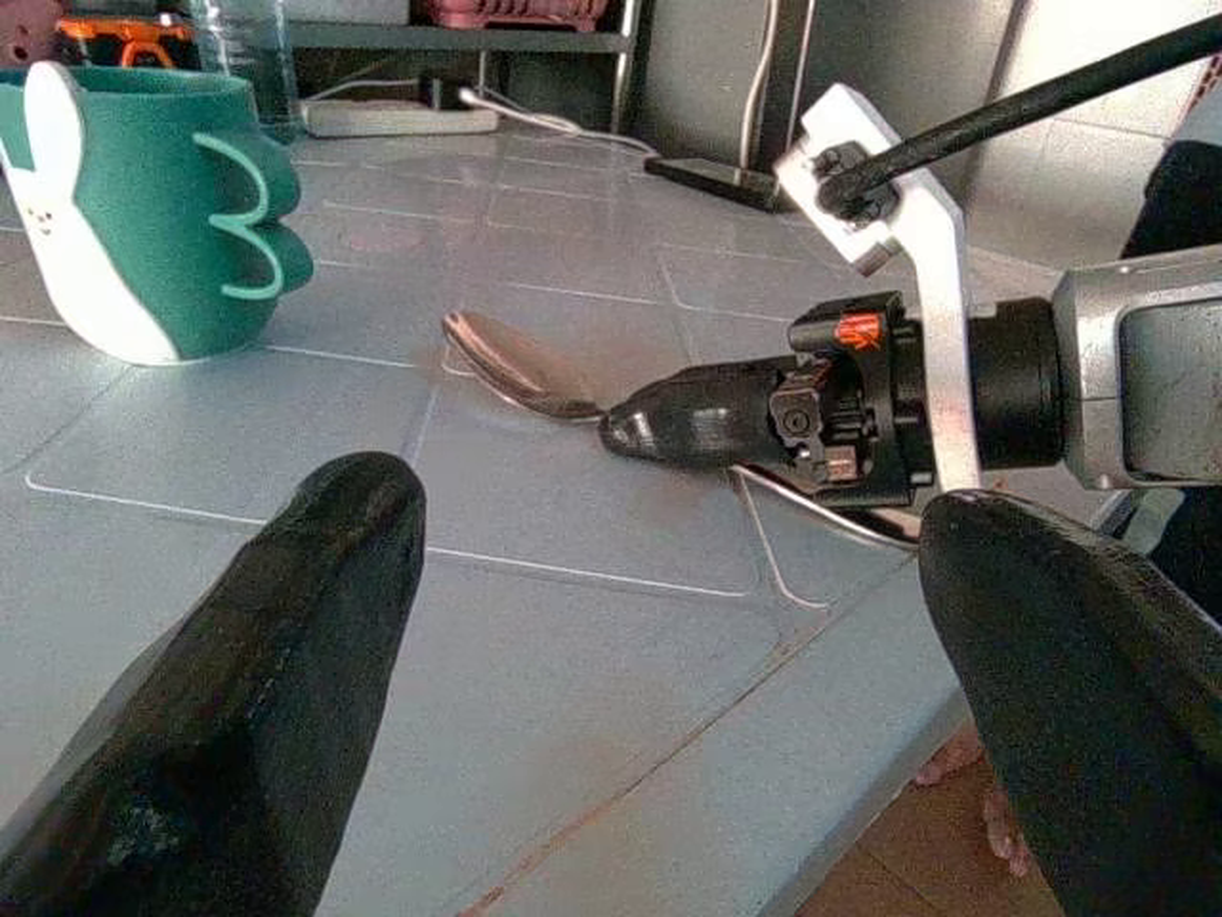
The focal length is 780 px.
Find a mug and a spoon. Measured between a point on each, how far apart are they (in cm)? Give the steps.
Mug: pixel (144, 209), depth: about 24.9 cm
Spoon: pixel (527, 373), depth: about 27.9 cm
Gap in the image plane: about 13.1 cm
Depth gap = 27.9 - 24.9 = 3.0 cm
Total distance = sqrt(gap in the image plane^2 + depth gap^2) = sqrt(13.1^2 + 3.0^2) = 13.4 cm
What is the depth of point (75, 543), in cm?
20.0
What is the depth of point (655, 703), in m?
0.18
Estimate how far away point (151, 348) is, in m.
0.27
